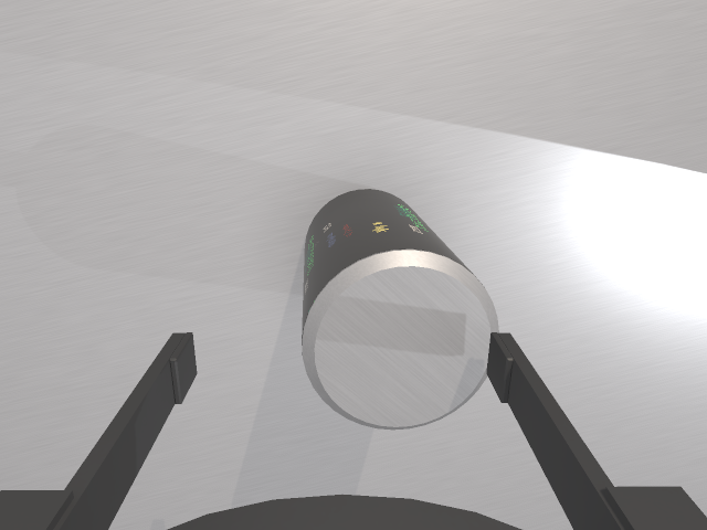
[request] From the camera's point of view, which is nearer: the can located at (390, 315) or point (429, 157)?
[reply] the can located at (390, 315)
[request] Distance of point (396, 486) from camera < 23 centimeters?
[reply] no
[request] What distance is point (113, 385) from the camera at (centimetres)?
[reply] ~29.2 centimeters
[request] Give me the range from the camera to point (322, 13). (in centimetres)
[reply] ~24.1 centimeters
